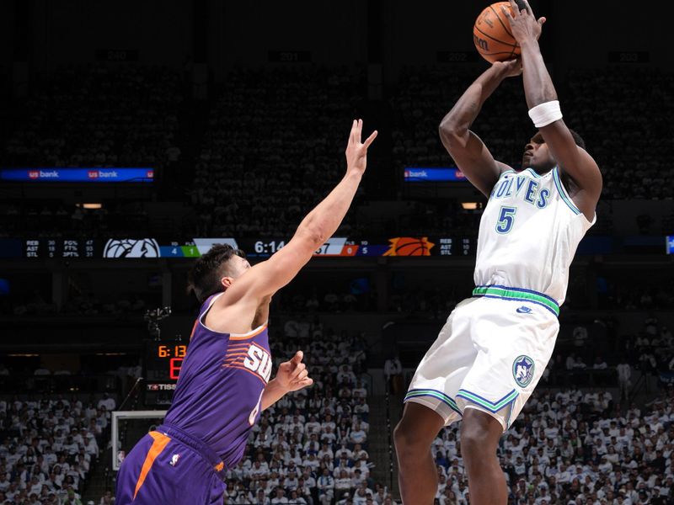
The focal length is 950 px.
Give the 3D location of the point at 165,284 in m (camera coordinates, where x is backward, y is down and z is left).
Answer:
(-29.08, 0.96, 5.23)

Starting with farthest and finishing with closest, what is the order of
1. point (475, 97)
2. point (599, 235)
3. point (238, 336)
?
point (599, 235), point (475, 97), point (238, 336)

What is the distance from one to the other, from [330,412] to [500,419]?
52.4 feet

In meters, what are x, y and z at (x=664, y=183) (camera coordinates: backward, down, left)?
(-28.48, -2.08, -9.78)

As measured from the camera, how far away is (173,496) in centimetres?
412

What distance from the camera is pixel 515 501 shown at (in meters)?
17.3

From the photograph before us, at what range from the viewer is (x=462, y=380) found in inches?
192

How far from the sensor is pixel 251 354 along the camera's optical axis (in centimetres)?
444

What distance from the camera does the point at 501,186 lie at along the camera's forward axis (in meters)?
5.23

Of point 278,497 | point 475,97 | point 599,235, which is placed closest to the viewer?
point 475,97

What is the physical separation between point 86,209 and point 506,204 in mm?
24217

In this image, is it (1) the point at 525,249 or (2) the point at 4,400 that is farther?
(2) the point at 4,400

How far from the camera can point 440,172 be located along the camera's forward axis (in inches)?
1145

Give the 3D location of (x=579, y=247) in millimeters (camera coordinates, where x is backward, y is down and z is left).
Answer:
(-26094, -127, -6631)

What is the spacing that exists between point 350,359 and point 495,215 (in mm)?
19170

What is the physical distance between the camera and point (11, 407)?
21.6 meters

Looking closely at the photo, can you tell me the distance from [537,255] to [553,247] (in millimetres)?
108

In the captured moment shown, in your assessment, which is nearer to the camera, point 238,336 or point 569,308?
point 238,336

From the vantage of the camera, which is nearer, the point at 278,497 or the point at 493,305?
the point at 493,305

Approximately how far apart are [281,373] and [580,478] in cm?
1455

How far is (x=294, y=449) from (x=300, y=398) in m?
2.22

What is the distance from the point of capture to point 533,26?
518 centimetres

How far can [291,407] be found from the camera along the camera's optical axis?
68.4 ft
